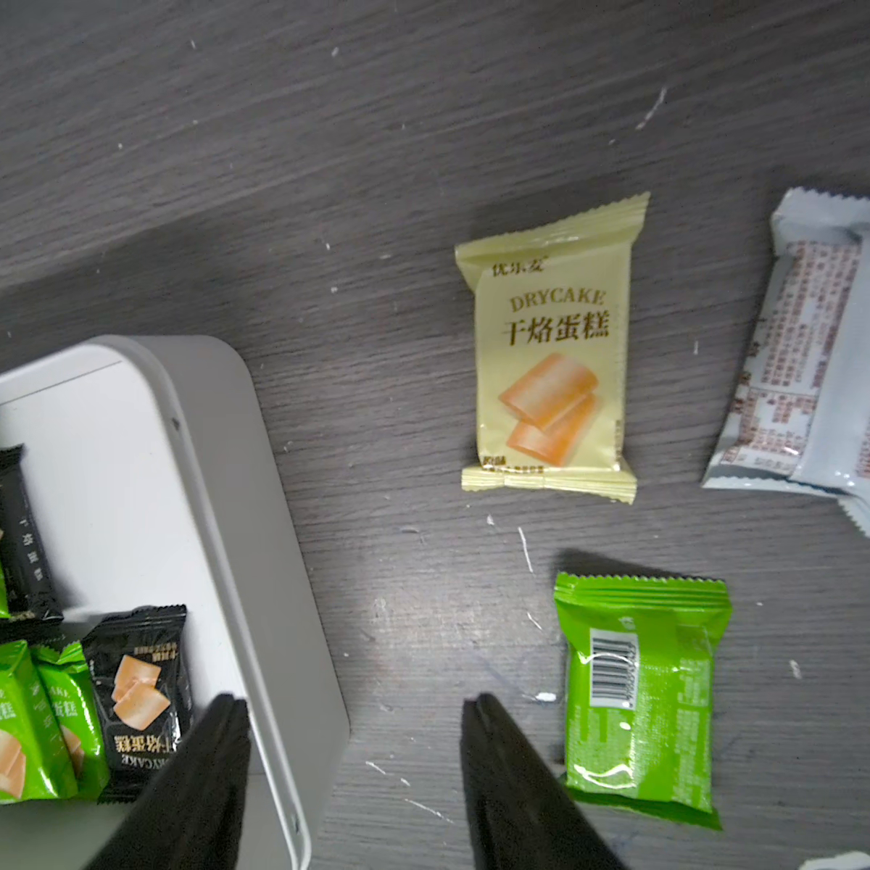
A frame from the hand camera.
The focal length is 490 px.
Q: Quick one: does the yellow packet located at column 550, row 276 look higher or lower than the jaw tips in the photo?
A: Higher.
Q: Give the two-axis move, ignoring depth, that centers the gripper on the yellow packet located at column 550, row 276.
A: 5 cm right, 6 cm up.
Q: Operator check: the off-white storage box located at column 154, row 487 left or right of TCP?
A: Left.
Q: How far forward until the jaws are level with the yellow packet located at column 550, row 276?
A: About 9 cm.
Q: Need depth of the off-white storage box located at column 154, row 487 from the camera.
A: About 21 cm.
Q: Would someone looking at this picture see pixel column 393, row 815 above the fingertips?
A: No.
